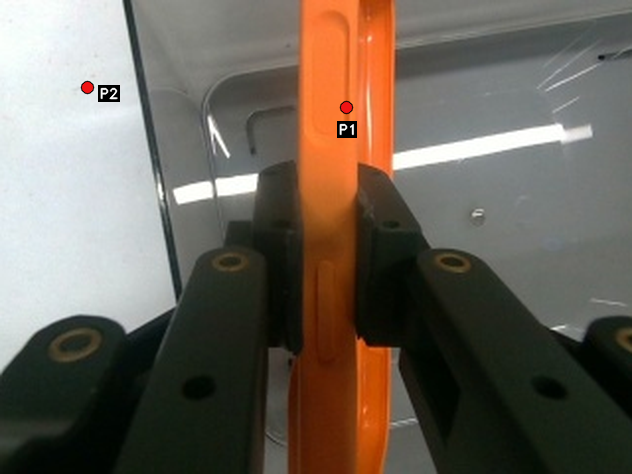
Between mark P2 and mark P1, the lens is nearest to mark P1.
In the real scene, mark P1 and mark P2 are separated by 5.6 inches, point to point.
